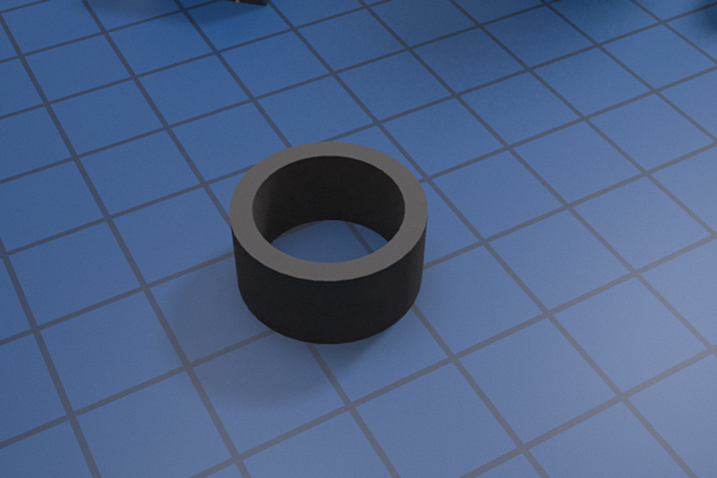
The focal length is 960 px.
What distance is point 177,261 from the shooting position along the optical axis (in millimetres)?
513

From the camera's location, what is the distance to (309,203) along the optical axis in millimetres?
524

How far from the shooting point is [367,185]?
51.0cm

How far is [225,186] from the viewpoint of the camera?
555mm

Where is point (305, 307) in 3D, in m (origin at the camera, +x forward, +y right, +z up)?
(0.457, -0.025, -0.033)

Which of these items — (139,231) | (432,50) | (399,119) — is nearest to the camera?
(139,231)

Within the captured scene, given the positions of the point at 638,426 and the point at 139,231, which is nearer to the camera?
the point at 638,426

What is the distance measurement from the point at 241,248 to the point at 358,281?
2.33 inches

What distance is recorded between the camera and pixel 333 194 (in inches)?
20.55

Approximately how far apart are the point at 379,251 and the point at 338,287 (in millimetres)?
27

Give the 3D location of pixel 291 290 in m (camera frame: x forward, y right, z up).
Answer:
(0.451, -0.031, -0.024)

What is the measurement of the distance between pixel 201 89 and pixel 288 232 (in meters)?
0.14

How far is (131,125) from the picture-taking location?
591mm

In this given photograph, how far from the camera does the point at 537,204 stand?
547 mm

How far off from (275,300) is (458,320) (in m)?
0.10

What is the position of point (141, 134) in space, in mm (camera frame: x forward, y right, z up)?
(585, -132, 64)

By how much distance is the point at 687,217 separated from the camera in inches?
21.31

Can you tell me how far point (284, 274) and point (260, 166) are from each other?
0.249ft

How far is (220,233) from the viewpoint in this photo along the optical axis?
0.53 m

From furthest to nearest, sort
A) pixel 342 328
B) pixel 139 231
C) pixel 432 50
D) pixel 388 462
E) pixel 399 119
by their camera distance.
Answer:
pixel 432 50, pixel 399 119, pixel 139 231, pixel 342 328, pixel 388 462

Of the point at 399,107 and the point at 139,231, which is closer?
the point at 139,231

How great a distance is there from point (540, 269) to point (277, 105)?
20.2 centimetres
